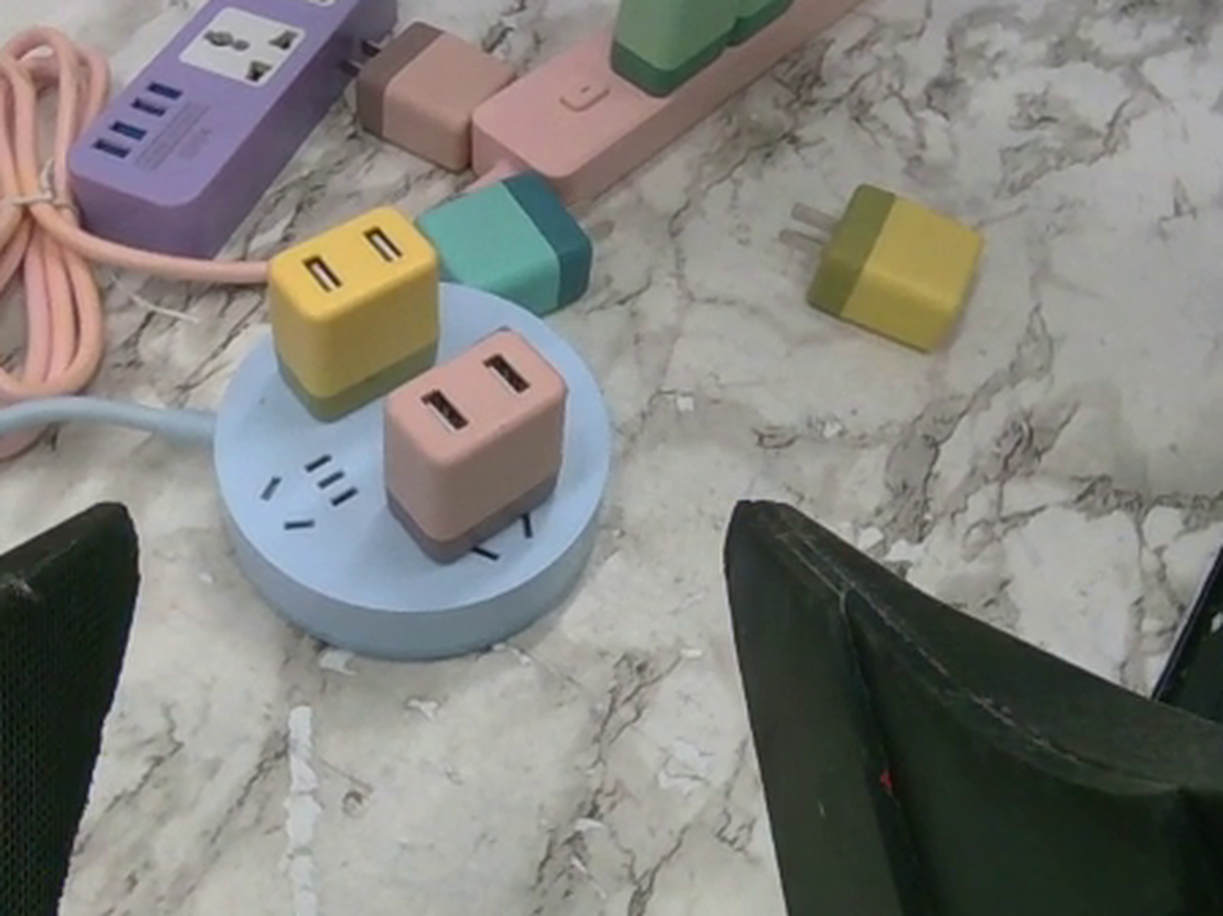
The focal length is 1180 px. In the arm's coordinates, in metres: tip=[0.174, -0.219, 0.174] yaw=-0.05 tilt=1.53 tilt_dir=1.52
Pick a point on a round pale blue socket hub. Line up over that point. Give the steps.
Round pale blue socket hub: at (338, 569)
Where the gripper would land: (428, 881)
Gap right in the picture ≈ -0.024 m
Gap up in the picture ≈ 0.068 m
Picture right, in the arm's axes = (cos(yaw), sin(yaw)) = (cos(-0.05), sin(-0.05)) = (0.999, -0.050)
Picture up, in the arm's axes = (-sin(yaw), cos(yaw)) = (0.050, 0.999)
Move = gap right × picture right + gap up × picture up = -0.024 × (0.999, -0.050) + 0.068 × (0.050, 0.999) = (-0.021, 0.069) m
Goal = tip + move = (0.174, -0.219) + (-0.021, 0.069) = (0.153, -0.150) m
Length of the move = √((-0.021)² + 0.069²) = 0.072 m
Lined up before moving (within 0.02 m)? 0.072 ≥ 0.02, so no
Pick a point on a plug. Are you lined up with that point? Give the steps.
Plug: at (474, 419)
Where the gripper would land: (428, 881)
Gap right in the picture ≈ 0.008 m
Gap up in the picture ≈ 0.080 m
Picture right, in the arm's axes = (cos(yaw), sin(yaw)) = (cos(-0.05), sin(-0.05)) = (0.999, -0.050)
Picture up, in the arm's axes = (-sin(yaw), cos(yaw)) = (0.050, 0.999)
Move = gap right × picture right + gap up × picture up = 0.008 × (0.999, -0.050) + 0.080 × (0.050, 0.999) = (0.012, 0.080) m
Goal = tip + move = (0.174, -0.219) + (0.012, 0.080) = (0.186, -0.139) m
Length of the move = √(0.012² + 0.080²) = 0.081 m
Lined up (within 0.02 m)? 0.081 ≥ 0.02, so no
